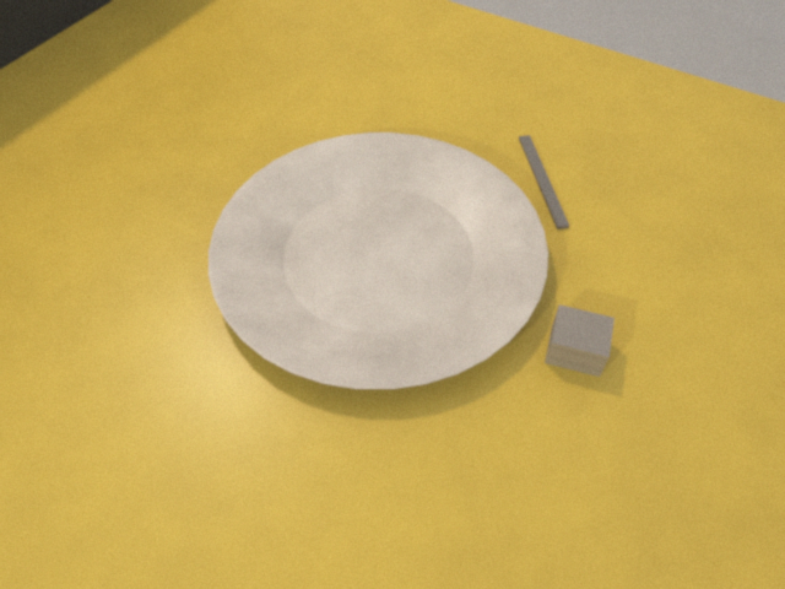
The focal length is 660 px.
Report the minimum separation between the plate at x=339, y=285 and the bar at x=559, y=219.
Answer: 2.6 centimeters.
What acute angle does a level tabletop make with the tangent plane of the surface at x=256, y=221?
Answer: 17 degrees.
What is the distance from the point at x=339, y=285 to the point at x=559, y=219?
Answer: 19.8 centimeters.
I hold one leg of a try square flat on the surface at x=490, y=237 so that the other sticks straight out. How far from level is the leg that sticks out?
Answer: 73 degrees.
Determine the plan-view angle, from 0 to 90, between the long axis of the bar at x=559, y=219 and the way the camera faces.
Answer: 9 degrees.
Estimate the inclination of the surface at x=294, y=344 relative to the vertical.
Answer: 73 degrees.
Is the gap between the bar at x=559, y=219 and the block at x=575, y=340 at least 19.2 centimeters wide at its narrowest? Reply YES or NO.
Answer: NO.
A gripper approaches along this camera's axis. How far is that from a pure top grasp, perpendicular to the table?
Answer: 37 degrees.
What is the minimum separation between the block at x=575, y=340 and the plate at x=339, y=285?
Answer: 1.5 centimeters.
